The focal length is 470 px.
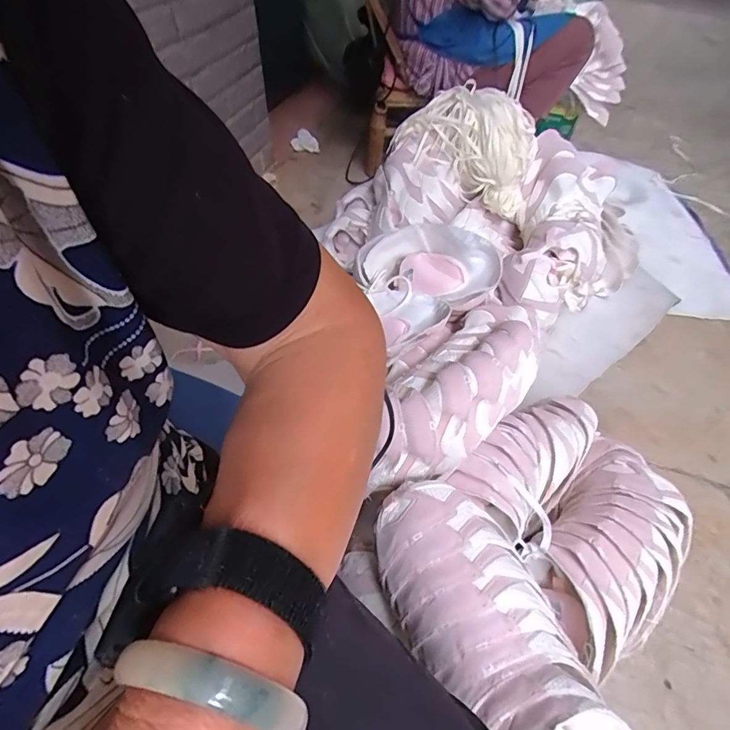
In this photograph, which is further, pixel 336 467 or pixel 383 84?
pixel 383 84

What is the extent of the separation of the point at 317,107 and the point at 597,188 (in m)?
1.022

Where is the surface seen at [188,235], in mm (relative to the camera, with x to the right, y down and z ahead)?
(-73, -54, 196)

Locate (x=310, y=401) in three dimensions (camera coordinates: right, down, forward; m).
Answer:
(-0.024, 0.016, 0.208)

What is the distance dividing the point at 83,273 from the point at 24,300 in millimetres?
24

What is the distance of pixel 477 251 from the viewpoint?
698 millimetres

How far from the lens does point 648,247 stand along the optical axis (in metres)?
1.251

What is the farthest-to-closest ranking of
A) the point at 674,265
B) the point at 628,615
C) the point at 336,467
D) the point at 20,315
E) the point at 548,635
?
the point at 674,265 > the point at 628,615 > the point at 548,635 > the point at 336,467 > the point at 20,315

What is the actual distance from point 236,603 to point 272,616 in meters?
0.013

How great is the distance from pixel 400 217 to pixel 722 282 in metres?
0.859

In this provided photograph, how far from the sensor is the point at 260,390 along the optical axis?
212 mm

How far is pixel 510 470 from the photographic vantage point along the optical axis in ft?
2.116

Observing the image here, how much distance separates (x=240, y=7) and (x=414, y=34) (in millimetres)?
404

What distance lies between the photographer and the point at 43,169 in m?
0.145

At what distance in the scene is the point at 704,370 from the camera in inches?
38.64

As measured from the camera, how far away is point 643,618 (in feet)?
1.880

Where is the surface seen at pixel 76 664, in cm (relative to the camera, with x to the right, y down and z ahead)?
(-13.8, 14.3, 22.6)

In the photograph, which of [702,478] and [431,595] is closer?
[431,595]

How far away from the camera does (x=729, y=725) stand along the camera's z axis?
613mm

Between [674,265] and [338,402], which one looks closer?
[338,402]

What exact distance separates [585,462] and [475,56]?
104.4 centimetres

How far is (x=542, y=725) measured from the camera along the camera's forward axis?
380mm

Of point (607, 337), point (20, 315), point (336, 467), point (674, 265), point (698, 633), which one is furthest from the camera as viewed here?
point (674, 265)
